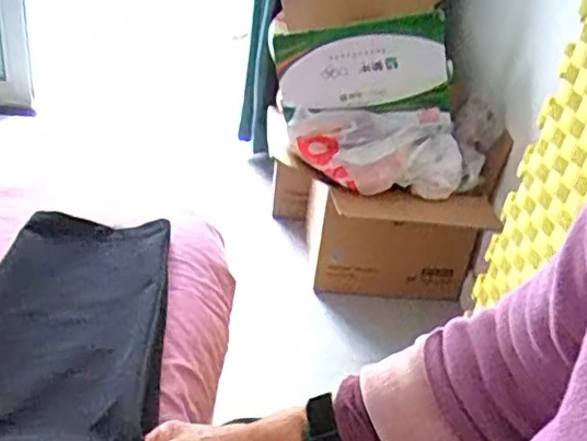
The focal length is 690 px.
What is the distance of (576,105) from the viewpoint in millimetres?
923

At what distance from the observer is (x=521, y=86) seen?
1.53 metres

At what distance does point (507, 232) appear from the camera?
3.513 ft

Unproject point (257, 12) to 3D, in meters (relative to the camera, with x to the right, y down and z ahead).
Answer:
(-0.108, -0.633, 2.110)

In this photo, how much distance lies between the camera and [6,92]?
85.24 inches

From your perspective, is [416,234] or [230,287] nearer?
[230,287]

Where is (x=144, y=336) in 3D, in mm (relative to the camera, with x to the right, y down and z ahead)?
(-146, 113, 675)

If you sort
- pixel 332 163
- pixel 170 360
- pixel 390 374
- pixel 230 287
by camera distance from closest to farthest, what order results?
1. pixel 390 374
2. pixel 170 360
3. pixel 230 287
4. pixel 332 163

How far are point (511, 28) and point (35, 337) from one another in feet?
4.12

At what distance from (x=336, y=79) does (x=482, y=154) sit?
0.36m

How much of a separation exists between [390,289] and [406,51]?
56.3cm

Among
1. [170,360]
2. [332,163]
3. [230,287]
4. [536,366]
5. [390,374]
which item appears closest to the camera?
[536,366]

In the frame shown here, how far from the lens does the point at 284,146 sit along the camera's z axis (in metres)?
1.69

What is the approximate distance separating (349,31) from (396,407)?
106.1 cm

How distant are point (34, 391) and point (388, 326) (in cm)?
117.9

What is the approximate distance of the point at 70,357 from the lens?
26.08 inches

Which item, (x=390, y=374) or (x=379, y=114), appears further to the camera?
(x=379, y=114)

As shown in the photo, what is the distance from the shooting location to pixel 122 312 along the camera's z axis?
0.72 metres

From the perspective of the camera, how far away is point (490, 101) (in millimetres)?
1539

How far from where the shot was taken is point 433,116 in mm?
1457

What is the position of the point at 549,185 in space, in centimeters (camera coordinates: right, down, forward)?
(36.0, -4.9, 97.4)

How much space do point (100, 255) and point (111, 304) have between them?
0.268 feet

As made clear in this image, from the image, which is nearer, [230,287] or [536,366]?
[536,366]
